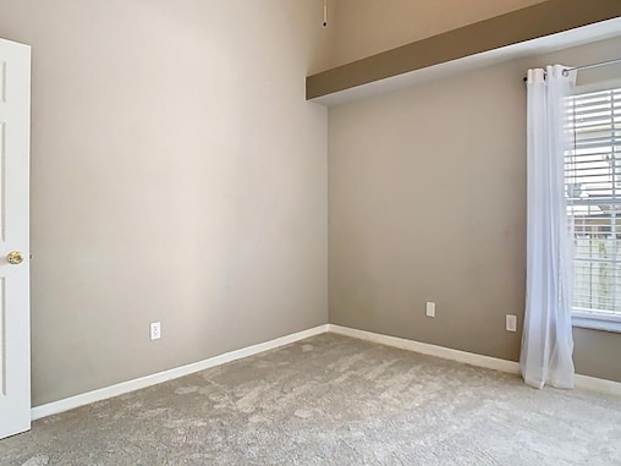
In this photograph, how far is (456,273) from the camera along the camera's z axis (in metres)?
3.52

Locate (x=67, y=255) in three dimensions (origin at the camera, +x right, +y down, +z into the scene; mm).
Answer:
(-1475, 133, 2672)

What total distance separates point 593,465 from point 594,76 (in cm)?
239

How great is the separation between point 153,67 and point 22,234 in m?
1.42

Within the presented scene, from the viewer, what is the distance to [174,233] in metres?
3.19

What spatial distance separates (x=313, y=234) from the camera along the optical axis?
14.2ft

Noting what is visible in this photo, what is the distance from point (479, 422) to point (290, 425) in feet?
3.53

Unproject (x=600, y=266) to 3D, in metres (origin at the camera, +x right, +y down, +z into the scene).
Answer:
(2.00, 0.23, 2.81)

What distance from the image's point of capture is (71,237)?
2683 mm

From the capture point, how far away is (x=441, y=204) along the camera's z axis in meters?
3.59

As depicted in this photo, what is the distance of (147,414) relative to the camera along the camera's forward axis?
258 cm

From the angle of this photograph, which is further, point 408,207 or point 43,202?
point 408,207

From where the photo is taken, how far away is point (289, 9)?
13.1ft

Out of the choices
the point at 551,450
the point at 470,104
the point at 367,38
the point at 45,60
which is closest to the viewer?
the point at 551,450

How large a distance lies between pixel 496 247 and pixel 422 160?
3.26 ft

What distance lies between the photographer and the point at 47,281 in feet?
8.50

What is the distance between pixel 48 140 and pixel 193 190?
3.28 ft

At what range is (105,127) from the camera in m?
2.81

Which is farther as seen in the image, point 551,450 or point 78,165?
point 78,165

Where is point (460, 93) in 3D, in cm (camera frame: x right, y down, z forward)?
(125, -116, 344)

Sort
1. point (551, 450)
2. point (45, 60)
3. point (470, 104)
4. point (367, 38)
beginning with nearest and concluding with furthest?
point (551, 450) → point (45, 60) → point (470, 104) → point (367, 38)

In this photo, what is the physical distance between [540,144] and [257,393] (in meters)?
2.59

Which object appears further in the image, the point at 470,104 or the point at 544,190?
the point at 470,104
